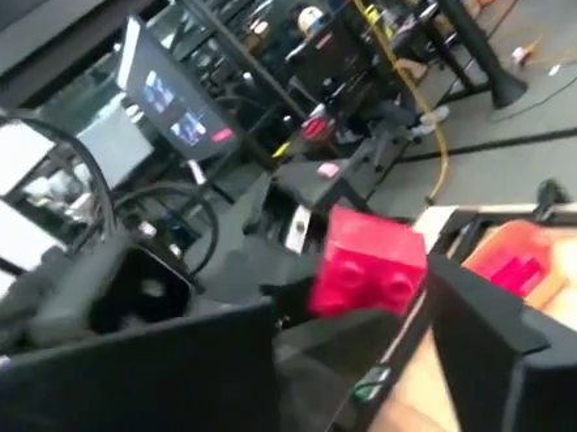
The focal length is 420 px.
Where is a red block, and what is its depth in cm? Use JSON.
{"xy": [368, 265], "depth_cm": 14.3}
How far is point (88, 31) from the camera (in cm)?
309.2
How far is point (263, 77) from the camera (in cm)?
345.6
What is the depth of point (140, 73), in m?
0.997
